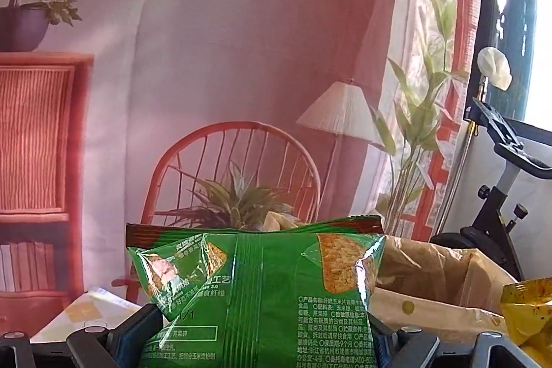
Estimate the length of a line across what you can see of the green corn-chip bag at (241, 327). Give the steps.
Actual size ≈ 6.9 cm
Endpoints: (165, 327), (370, 328)
Size in the image = √((370 − 165)² + (328 − 327)²) = 205 px
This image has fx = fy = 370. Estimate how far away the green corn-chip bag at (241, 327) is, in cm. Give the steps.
Depth = focal length × actual size / size in the image = 370 × 6.9 / 205 = 12.5 cm
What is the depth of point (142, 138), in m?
0.635
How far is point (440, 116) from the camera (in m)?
0.936
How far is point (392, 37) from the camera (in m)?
0.772
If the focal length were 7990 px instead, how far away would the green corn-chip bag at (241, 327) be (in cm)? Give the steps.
Depth = focal length × actual size / size in the image = 7990 × 6.9 / 205 = 268.9 cm
